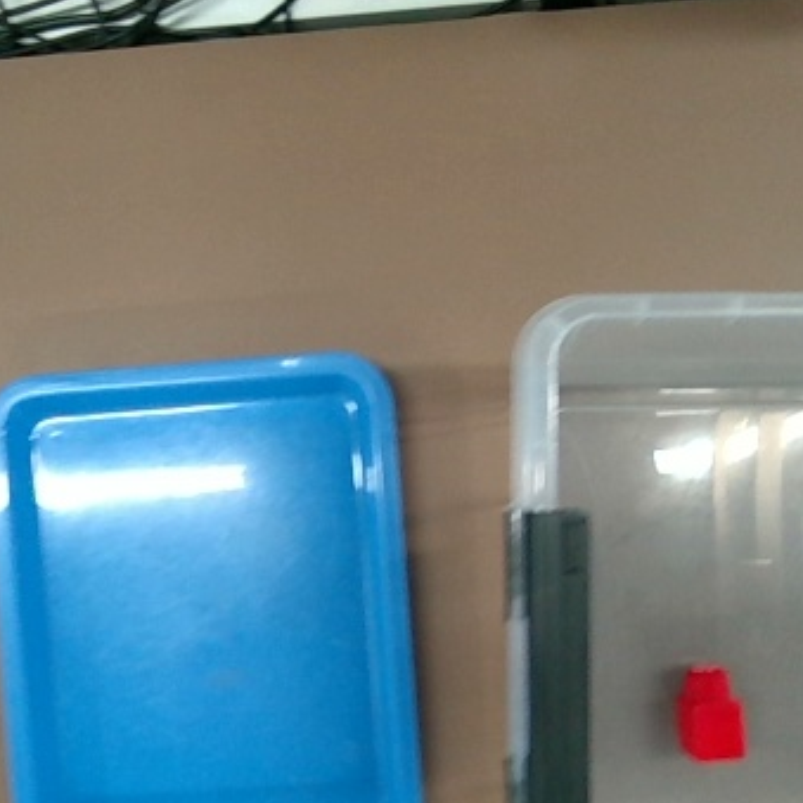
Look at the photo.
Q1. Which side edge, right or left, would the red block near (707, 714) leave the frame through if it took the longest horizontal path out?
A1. Left.

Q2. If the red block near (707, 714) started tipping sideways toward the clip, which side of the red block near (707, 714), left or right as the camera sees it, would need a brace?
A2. Left.

